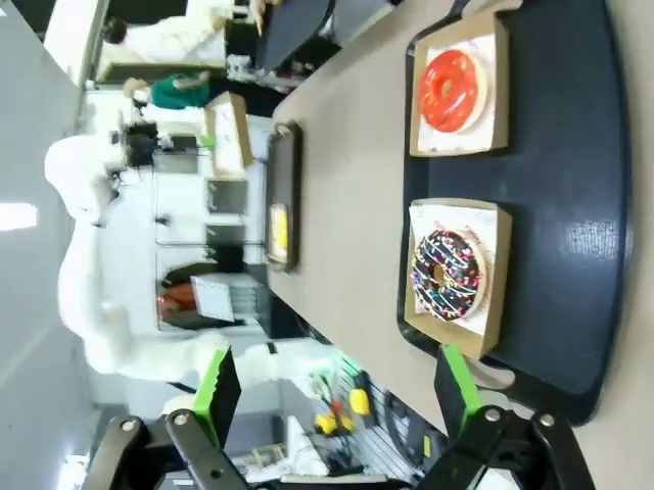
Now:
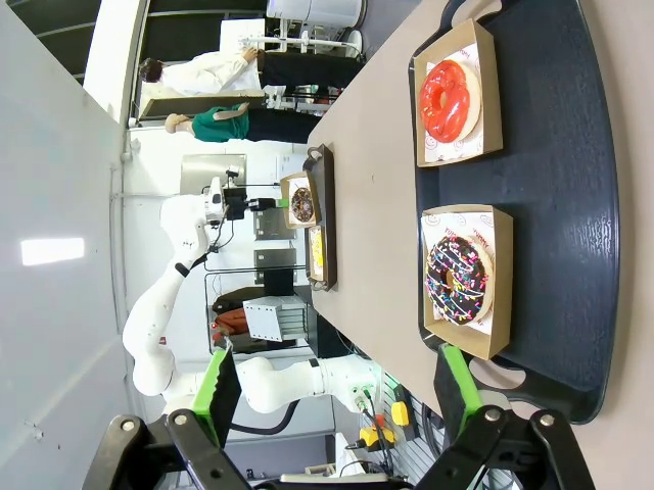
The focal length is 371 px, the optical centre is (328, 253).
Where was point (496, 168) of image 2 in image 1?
[497, 166]
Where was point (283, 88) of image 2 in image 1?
[247, 59]
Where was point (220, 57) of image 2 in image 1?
[186, 23]
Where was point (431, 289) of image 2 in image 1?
[418, 282]
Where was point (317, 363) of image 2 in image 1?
[275, 348]
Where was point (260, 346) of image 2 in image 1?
[206, 322]
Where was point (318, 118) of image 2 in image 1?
[282, 93]
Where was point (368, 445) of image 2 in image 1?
[326, 432]
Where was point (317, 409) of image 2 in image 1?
[262, 388]
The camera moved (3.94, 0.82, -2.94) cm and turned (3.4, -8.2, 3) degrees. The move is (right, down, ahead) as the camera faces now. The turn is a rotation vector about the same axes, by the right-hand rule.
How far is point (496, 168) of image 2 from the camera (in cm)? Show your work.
Match in image 1: (497, 166)
Lens distortion: too large to triangulate
Depth: about 34.2 cm
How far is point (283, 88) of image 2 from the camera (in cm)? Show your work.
Match in image 1: (247, 59)
Lens distortion: too large to triangulate
Depth: about 292.3 cm
